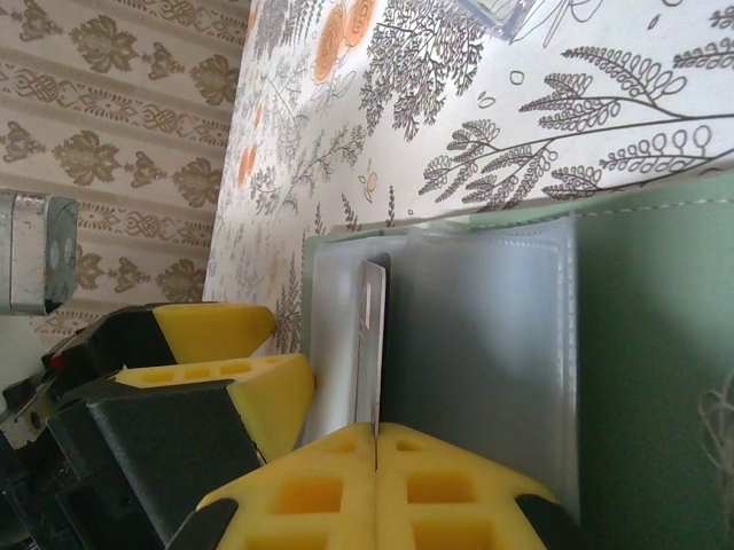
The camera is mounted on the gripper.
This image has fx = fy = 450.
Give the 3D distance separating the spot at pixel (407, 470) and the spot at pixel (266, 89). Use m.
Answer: Between the spot at pixel (407, 470) and the spot at pixel (266, 89), the distance is 0.368 m.
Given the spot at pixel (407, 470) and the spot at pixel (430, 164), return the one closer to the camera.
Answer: Between the spot at pixel (407, 470) and the spot at pixel (430, 164), the one closer to the camera is the spot at pixel (407, 470).
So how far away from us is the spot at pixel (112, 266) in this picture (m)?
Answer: The distance between the lens and the spot at pixel (112, 266) is 0.587 m.
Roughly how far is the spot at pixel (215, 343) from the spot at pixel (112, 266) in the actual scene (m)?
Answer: Taking depth into account, the spot at pixel (215, 343) and the spot at pixel (112, 266) are 0.431 m apart.
